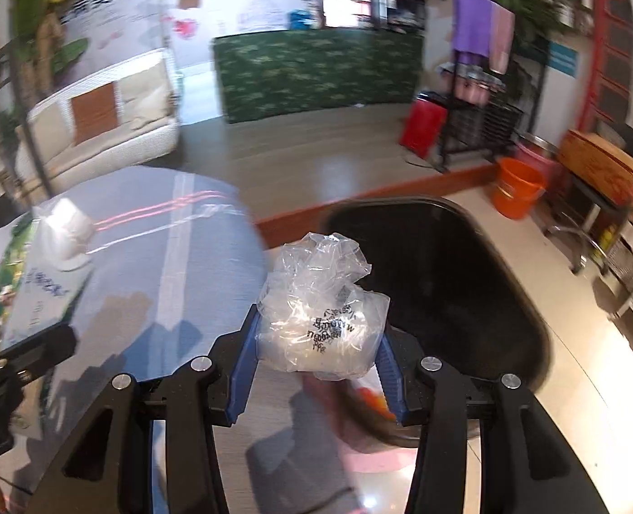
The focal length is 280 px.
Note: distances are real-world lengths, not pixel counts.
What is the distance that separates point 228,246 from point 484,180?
1.683 meters

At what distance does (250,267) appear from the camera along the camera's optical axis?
0.727ft

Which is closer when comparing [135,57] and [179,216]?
[179,216]

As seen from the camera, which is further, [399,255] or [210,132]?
[210,132]

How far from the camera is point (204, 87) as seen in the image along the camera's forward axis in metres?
1.963

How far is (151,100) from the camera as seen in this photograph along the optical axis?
1105 millimetres

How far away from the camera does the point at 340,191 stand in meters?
1.193

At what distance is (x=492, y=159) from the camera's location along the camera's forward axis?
1.421m

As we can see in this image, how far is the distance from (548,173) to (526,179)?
0.188 meters

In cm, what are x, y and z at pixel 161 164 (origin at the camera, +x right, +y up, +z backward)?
(-98.2, 57.2, -149.9)

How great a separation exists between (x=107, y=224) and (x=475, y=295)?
18.49 inches

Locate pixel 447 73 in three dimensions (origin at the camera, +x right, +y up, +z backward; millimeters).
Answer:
(668, 931, -1082)

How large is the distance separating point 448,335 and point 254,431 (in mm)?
334

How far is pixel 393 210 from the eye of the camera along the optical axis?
1.177 ft

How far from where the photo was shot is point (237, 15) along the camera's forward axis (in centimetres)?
161.2

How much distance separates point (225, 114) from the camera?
1.881 metres

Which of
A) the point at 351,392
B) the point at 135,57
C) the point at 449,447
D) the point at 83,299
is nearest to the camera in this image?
the point at 449,447

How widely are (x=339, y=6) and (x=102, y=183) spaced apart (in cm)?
260.1

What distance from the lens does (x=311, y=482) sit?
0.372 ft

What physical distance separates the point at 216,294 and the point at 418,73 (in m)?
2.791

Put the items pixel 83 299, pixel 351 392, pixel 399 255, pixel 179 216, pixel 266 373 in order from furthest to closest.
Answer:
pixel 399 255 > pixel 179 216 > pixel 83 299 > pixel 351 392 > pixel 266 373

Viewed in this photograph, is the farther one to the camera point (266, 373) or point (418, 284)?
point (418, 284)

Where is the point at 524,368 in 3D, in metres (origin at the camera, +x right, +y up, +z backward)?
(0.194, -0.108, -0.193)
